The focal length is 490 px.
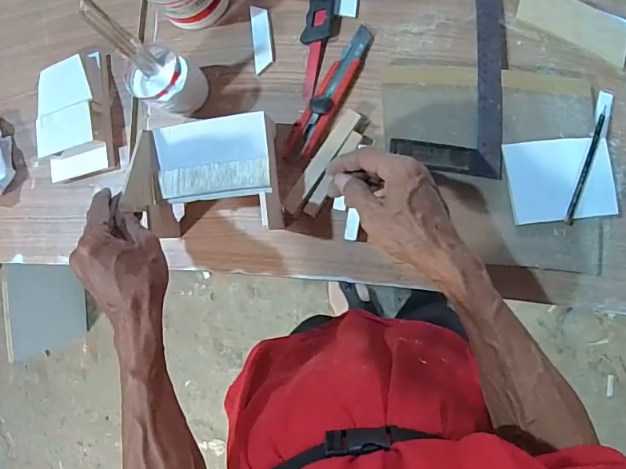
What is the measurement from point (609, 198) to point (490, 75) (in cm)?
17.8

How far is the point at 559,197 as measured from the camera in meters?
0.47

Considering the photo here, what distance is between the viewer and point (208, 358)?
4.473ft

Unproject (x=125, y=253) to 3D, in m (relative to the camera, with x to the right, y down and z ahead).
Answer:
(-0.154, 0.012, 0.386)

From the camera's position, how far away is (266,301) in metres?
1.33

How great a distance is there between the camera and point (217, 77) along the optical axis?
0.54m

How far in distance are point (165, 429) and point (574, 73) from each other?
56.3cm

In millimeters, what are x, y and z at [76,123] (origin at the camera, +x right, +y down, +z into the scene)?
(-269, -142, 524)

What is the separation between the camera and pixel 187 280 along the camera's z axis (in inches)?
53.80

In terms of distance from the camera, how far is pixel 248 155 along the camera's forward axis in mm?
477

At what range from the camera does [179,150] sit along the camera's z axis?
1.595ft

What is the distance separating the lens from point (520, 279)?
1.678 feet

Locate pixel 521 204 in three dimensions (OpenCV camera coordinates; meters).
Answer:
(0.215, -0.039, 0.480)

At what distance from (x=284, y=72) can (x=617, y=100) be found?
15.11 inches

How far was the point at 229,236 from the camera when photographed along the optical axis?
0.55m

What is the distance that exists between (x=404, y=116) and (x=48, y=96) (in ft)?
1.37

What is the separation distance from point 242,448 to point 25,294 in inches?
53.89

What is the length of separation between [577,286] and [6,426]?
186.9 centimetres
